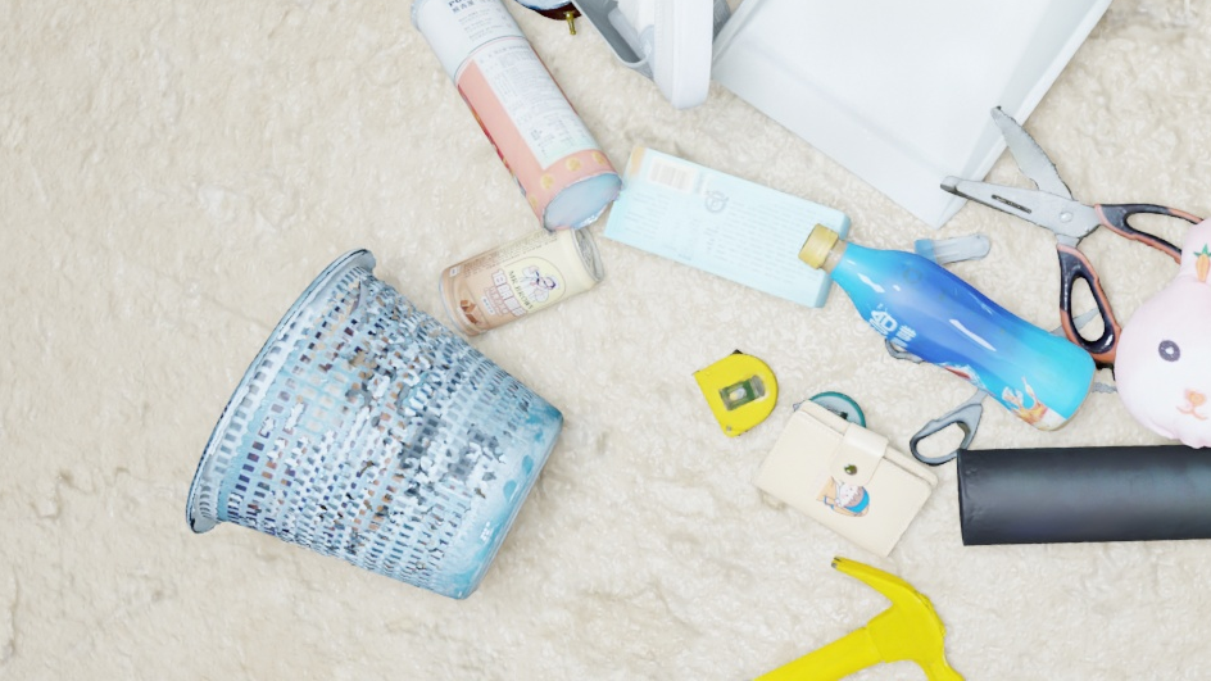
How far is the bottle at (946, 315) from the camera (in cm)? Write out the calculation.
Edge pixels: (803, 242), (1080, 405)
Physical size: about 22.6 cm
Size in the image = sqrt((1080 - 803)^2 + (405 - 242)^2) = 321 px
Focal length: about 1180 px
Distance = focal length * physical size / size in the image = 1180 * 22.6 / 321 = 83.1 cm
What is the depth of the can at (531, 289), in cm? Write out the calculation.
Edge pixels: (445, 307), (597, 247)
Physical size: about 12.6 cm
Size in the image = sqrt((597 - 445)^2 + (307 - 247)^2) = 163 px
Distance = focal length * physical size / size in the image = 1180 * 12.6 / 163 = 91.2 cm
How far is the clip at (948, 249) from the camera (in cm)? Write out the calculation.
Edge pixels: (915, 253), (990, 245)
Physical size: about 5.6 cm
Size in the image = sqrt((990 - 915)^2 + (253 - 245)^2) = 75 px
Distance = focal length * physical size / size in the image = 1180 * 5.6 / 75 = 88.1 cm
